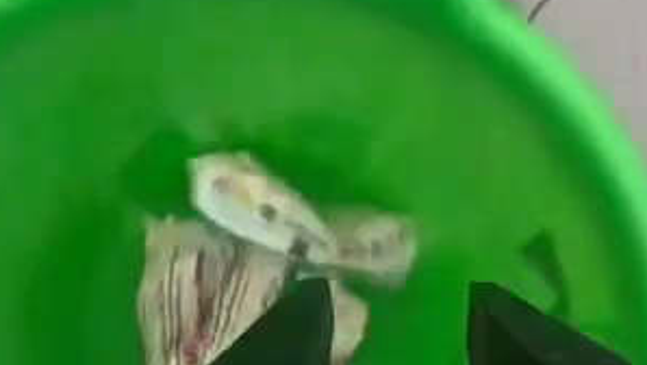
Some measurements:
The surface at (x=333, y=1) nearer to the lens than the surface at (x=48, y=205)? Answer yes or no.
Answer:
Yes
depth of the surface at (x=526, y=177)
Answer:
Roughly 6.1 inches
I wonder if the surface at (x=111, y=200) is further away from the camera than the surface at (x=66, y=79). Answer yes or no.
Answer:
Yes
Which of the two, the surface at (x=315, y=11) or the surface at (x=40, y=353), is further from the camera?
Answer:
The surface at (x=40, y=353)
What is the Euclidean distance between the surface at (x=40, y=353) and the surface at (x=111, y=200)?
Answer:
Roughly 1.7 inches
